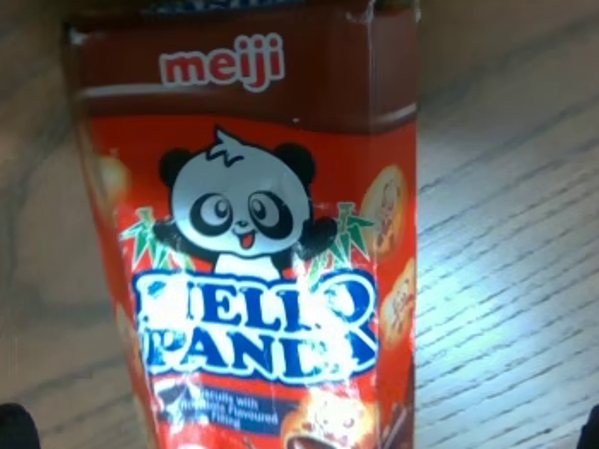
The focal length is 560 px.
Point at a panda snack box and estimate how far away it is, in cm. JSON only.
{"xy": [245, 93], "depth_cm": 10.4}
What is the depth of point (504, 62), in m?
0.141
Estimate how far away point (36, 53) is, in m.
0.143
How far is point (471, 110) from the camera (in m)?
0.146
